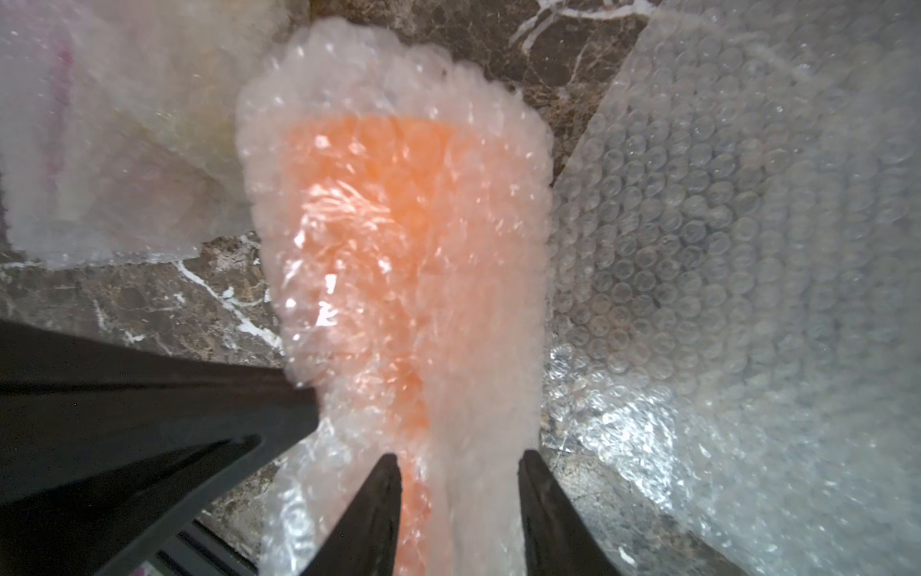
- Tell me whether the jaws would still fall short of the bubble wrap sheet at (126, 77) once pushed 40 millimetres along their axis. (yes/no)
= Yes
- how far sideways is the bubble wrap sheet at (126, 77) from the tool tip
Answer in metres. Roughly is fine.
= left 0.13
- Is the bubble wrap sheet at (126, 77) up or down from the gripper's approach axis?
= up
